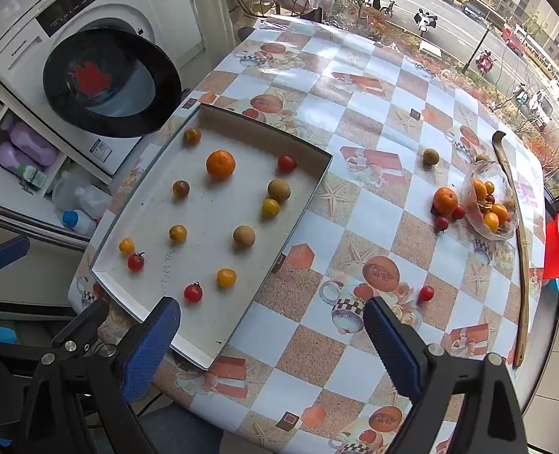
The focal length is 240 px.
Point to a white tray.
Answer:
(308,194)

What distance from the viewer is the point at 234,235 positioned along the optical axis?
0.269m

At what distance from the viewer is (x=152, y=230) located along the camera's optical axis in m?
0.290

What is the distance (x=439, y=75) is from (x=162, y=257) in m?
0.632

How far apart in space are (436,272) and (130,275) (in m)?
0.414

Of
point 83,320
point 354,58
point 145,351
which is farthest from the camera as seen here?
point 354,58

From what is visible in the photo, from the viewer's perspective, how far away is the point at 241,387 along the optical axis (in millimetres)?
240

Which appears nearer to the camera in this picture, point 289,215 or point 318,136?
point 289,215

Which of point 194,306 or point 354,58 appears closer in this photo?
point 194,306

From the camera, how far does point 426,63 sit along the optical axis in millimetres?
371

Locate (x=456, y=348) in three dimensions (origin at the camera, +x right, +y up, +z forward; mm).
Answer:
(256, -170, 243)

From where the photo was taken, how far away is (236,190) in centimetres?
30.3

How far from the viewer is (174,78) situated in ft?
1.659

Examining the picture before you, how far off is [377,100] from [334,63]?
118mm

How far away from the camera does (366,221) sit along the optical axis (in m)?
0.295

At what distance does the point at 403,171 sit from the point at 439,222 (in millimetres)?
90

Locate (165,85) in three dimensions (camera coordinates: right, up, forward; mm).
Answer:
(-307, 392, 525)

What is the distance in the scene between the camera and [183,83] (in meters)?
1.091

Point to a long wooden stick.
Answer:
(520, 248)
